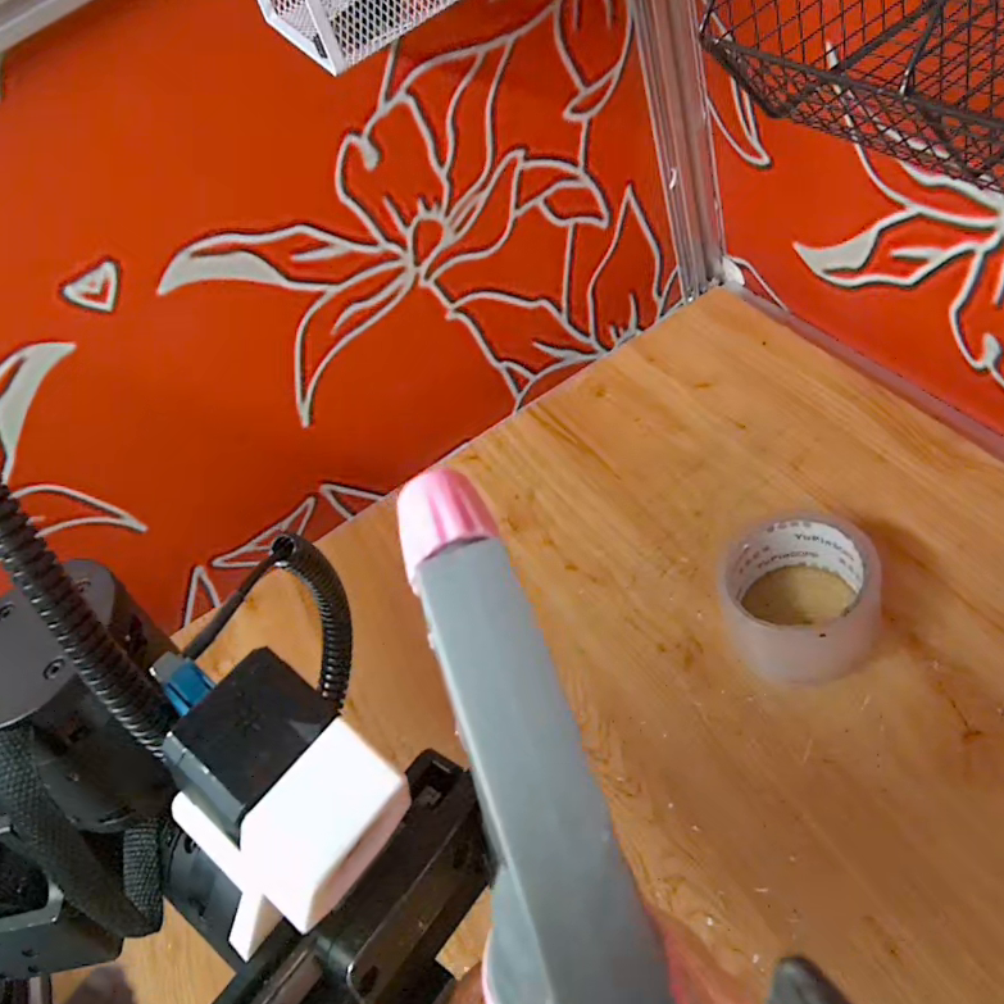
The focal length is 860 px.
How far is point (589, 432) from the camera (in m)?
0.733
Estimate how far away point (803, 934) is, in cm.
43.7
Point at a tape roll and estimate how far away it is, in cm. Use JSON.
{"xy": [808, 650], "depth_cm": 50.0}
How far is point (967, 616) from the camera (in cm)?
51.4
